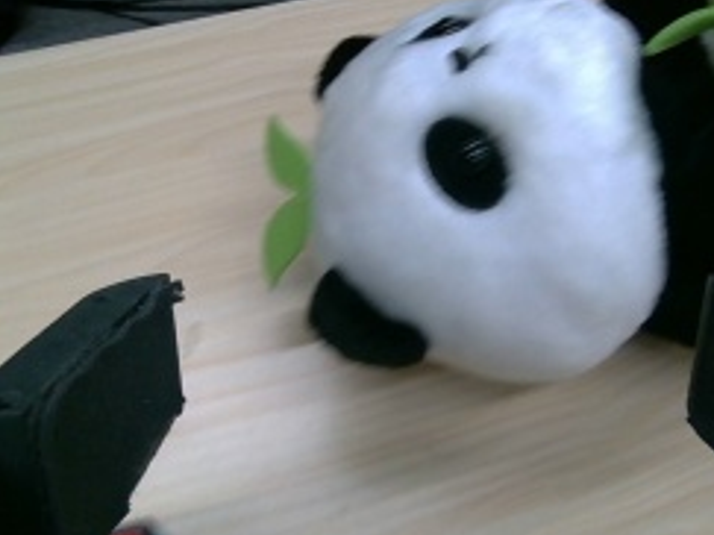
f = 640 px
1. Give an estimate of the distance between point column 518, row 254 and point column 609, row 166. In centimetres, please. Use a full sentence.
The segment joining point column 518, row 254 and point column 609, row 166 has a length of 3.2 centimetres.
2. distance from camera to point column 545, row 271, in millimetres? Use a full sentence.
The distance from the camera to point column 545, row 271 is 166 millimetres.
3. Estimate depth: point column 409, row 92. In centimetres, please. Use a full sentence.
The range from the camera to point column 409, row 92 is 17.8 centimetres.
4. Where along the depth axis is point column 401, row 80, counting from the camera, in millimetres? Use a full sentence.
The distance from the camera to point column 401, row 80 is 180 millimetres.
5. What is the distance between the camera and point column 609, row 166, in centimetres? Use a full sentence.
Along the camera's viewing axis, point column 609, row 166 is 16.2 centimetres out.
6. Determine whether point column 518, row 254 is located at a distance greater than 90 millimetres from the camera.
yes
